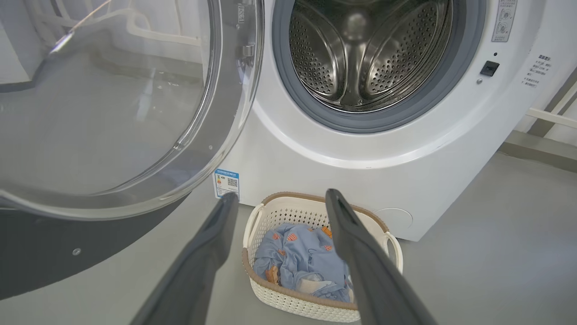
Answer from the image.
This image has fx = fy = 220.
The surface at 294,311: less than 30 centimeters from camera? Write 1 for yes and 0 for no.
0
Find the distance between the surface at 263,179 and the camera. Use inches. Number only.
20.9
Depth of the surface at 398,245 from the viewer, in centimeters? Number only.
40.8
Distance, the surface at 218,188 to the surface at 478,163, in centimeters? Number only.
57.0
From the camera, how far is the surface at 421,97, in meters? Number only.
0.379
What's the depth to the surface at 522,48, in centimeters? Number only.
29.8
